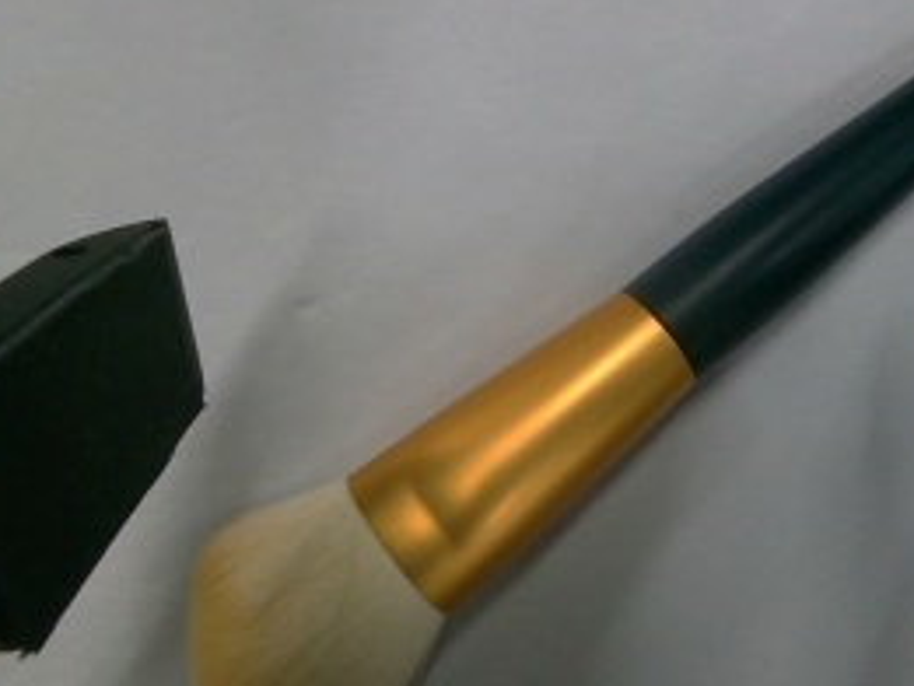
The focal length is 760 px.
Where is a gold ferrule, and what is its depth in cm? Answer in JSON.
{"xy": [478, 481], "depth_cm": 10.0}
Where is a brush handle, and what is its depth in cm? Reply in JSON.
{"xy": [730, 278], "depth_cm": 10.6}
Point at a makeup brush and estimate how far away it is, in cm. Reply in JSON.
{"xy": [337, 575], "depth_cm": 9.5}
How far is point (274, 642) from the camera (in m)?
0.093
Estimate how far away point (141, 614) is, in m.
0.109
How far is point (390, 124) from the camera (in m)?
0.118
